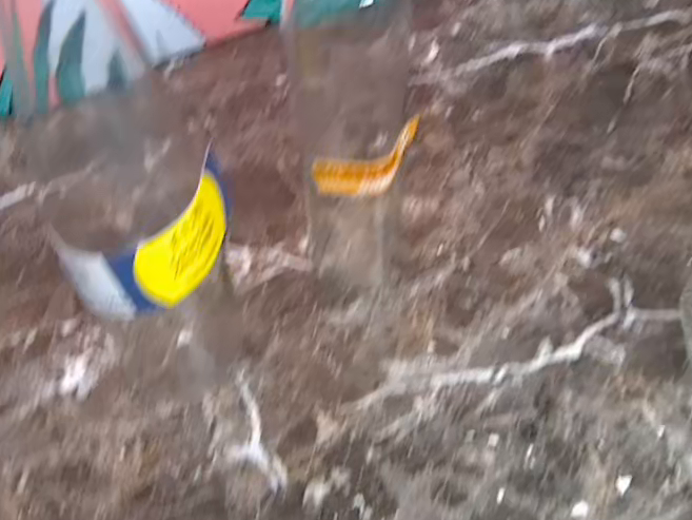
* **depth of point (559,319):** 17.0 inches
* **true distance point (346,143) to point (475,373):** 5.9 inches
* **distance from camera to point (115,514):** 14.8 inches
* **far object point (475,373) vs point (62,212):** point (475,373)
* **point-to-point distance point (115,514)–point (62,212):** 6.3 inches
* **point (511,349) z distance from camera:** 16.6 inches
